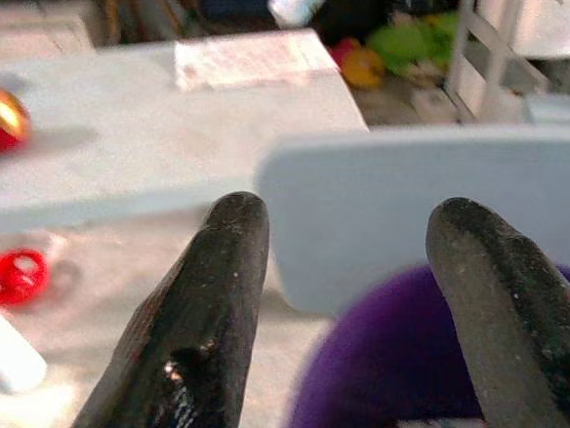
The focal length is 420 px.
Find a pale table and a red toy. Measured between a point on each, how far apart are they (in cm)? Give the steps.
Pale table: at (124, 129), depth: about 66.8 cm
Red toy: at (5, 117), depth: about 58.1 cm
Offset in the image plane: about 12.6 cm
Depth offset = 66.8 - 58.1 = 8.7 cm
Straight-line distance = sqrt(offset in the image plane^2 + depth offset^2) = sqrt(12.6^2 + 8.7^2) = 15.3 cm
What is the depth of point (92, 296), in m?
0.962
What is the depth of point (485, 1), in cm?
123.5
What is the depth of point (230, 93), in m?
0.752
